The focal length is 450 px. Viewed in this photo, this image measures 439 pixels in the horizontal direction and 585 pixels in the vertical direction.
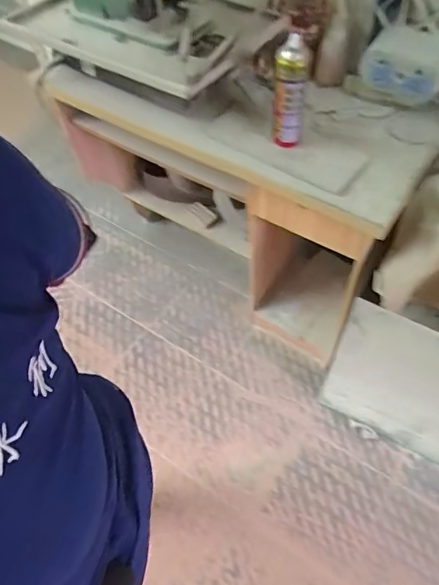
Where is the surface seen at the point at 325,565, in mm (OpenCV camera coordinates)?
(283, 723, 1147)

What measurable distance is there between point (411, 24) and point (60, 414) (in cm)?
113.4

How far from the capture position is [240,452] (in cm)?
133.0

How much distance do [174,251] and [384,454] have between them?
42.80 inches

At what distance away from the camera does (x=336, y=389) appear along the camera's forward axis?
1.32 m

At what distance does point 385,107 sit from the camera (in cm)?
108.1

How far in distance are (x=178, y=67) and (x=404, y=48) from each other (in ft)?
1.71

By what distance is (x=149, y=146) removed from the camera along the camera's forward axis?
1.15 metres

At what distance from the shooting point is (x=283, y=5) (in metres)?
1.14

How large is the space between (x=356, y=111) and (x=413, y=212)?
34.4 centimetres

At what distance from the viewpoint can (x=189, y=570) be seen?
3.822 ft

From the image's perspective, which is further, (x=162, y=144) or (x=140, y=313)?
(x=140, y=313)

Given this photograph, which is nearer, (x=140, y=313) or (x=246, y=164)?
(x=246, y=164)

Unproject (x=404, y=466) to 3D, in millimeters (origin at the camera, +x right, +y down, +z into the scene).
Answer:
(552, 519, 1275)

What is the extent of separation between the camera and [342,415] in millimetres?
1372

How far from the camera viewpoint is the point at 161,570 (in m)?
1.17

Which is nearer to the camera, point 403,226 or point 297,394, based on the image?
point 403,226

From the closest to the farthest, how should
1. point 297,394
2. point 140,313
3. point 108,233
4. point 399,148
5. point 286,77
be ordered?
point 286,77 → point 399,148 → point 297,394 → point 140,313 → point 108,233

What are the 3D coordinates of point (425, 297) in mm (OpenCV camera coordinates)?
(506, 13, 1049)

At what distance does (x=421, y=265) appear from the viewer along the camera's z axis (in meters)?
0.96

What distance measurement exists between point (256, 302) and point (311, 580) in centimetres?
88.7

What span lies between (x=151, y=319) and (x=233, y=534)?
2.565 ft

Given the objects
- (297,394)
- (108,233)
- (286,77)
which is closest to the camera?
(286,77)
